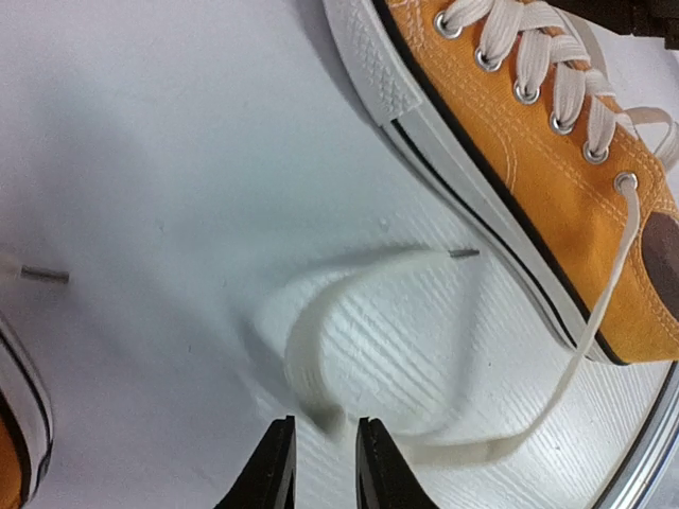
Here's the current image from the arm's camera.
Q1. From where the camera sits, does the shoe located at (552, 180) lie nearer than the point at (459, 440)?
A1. yes

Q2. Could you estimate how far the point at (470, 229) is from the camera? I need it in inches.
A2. 6in

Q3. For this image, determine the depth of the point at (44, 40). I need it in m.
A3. 0.09m

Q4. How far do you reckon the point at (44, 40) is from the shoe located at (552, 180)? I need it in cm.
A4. 20cm

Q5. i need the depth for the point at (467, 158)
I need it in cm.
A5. 11cm

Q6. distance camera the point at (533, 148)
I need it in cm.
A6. 11cm

